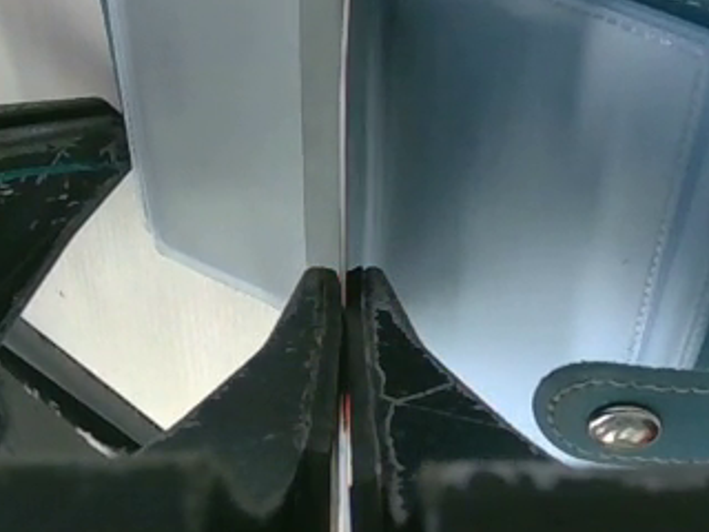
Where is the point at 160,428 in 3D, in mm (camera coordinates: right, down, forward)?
(-66, 55, 335)

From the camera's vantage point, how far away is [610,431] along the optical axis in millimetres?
141

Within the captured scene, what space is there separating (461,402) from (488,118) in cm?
7.8

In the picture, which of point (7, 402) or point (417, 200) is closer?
point (417, 200)

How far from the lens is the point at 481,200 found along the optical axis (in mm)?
171

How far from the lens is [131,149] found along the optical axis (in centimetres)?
23.0

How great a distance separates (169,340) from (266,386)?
203 millimetres

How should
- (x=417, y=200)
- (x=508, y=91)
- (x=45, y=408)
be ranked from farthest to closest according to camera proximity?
(x=45, y=408)
(x=417, y=200)
(x=508, y=91)

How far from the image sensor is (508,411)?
0.19 meters

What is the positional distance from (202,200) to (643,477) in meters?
0.19

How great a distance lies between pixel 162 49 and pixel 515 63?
0.09 metres

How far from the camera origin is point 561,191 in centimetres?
15.8

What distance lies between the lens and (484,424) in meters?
0.09

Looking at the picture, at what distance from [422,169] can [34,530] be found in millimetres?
147

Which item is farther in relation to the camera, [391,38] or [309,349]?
[391,38]

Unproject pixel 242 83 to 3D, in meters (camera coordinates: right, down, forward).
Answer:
(-0.023, -0.037, 0.192)

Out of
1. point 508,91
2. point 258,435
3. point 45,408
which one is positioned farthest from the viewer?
point 45,408

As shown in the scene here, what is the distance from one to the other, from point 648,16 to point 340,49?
0.06 m

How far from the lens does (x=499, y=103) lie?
0.516 ft

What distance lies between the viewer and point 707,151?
0.449ft

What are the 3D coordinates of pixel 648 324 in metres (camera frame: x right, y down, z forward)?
(0.049, 0.010, 0.161)

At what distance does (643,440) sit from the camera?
5.54 inches

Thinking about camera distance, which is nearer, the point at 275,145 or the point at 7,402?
the point at 275,145
